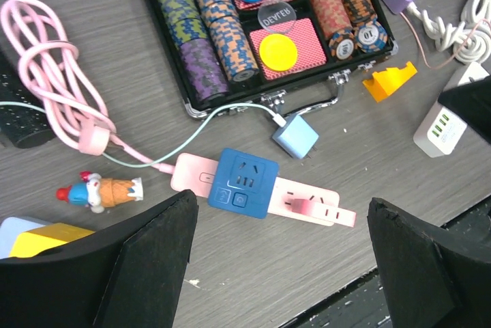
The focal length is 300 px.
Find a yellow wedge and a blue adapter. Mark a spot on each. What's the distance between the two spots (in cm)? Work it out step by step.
Yellow wedge: at (389, 79), depth: about 40.9 cm
Blue adapter: at (243, 182), depth: about 28.9 cm
Gap across the image: about 22.9 cm
Depth gap = 40.9 - 28.9 = 12.0 cm
Distance = sqrt(gap across the image^2 + depth gap^2) = sqrt(22.9^2 + 12.0^2) = 25.9 cm
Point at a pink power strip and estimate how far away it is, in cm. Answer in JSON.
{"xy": [311, 205], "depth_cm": 30.8}
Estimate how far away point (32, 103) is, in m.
0.302
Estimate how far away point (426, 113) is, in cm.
45.8
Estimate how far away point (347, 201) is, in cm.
40.9
